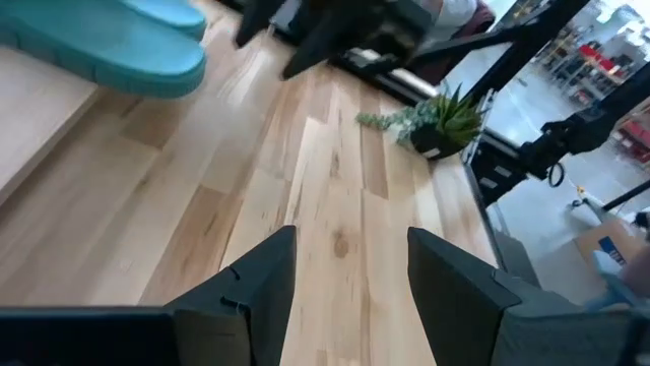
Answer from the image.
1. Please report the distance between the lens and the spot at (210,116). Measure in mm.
386
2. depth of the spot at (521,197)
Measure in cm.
282.2
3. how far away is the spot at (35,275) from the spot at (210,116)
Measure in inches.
9.0
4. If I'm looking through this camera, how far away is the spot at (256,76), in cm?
48.8
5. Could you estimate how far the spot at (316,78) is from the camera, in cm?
57.7
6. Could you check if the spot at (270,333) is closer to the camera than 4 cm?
No.
